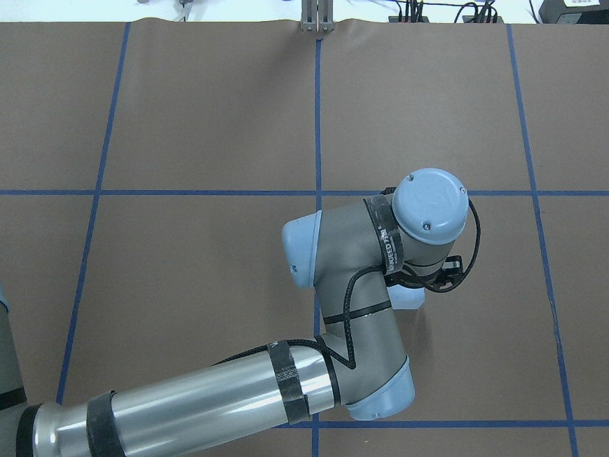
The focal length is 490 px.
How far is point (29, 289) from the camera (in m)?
0.826
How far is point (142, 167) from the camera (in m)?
0.912
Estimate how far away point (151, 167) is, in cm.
91.3
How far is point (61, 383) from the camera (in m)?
0.771
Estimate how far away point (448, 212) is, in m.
0.479
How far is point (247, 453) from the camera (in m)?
0.740
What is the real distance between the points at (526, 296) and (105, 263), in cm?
72.4
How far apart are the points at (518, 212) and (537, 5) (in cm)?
63.8
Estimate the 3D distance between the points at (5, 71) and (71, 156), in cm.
24.8
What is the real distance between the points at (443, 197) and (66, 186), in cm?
72.7
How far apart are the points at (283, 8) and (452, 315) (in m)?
0.860
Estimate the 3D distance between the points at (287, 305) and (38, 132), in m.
0.591
